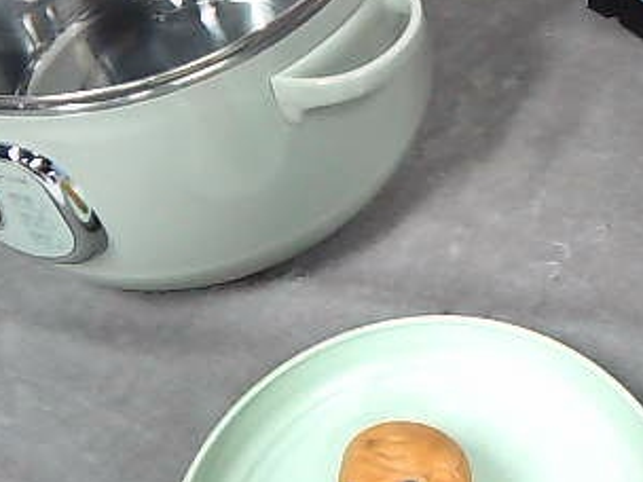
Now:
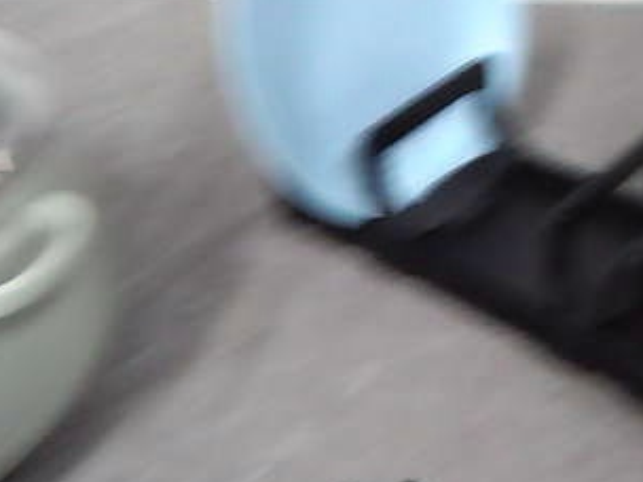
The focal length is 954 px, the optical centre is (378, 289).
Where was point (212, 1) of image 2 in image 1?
out of view
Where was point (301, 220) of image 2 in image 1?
[606, 12]
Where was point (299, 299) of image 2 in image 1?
[604, 93]
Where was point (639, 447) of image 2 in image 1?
out of view
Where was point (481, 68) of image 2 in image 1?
out of view
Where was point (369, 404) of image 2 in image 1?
out of view
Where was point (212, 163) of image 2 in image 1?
out of view
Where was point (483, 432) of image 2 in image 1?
out of view
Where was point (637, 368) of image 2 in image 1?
out of view
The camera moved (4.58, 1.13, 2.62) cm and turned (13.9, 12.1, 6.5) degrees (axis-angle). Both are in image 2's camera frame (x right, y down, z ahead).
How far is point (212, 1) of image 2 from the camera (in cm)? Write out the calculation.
In image 1: out of view, so can't triangulate
Estimated depth ≈ 80.5 cm
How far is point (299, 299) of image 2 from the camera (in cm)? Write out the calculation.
In image 1: (604, 93)
Lens distortion: small
Without the rotation = (604, 93) rotated by (-13.9, -12.1, -6.5) degrees = (386, 317)
Disparity in x = 386 - 299 = 87 px
Pixels from centre = 386 - 378 = 8 px
Depth = (focal length * move right - pixels from centre * move ahead) / disparity = (954 * 4.58 - 8 * 2.62) / 87 = (4369.32 - 20.96) / 87 = 4348.36 / 87 = 50.0 cm
